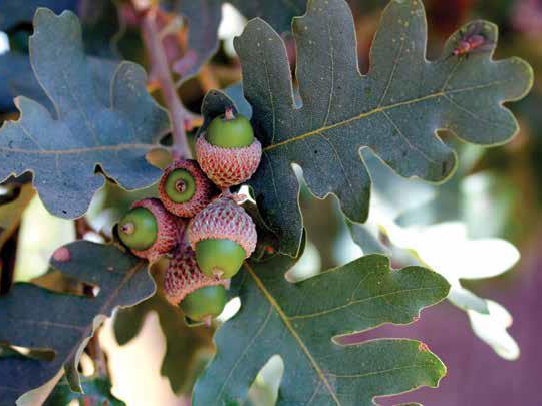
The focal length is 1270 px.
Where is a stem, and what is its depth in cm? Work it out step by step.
Pixel: (165, 83)
Endpoints: (147, 11), (187, 157)
Size in the image = √((187 − 147)² + (157 − 11)²) = 151 px
Physical size ≈ 4.0 cm
Distance = focal length × physical size ÷ size in the image = 1270 × 4.0 ÷ 151 = 33.6 cm
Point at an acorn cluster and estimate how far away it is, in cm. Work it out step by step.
Pixel: (200, 219)
Endpoints: (176, 305), (230, 110)
Size in the image = √((230 − 176)² + (305 − 110)²) = 202 px
Physical size ≈ 4.4 cm
Distance = focal length × physical size ÷ size in the image = 1270 × 4.4 ÷ 202 = 27.7 cm
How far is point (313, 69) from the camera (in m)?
0.267
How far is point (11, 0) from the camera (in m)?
0.336
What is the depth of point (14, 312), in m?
0.301
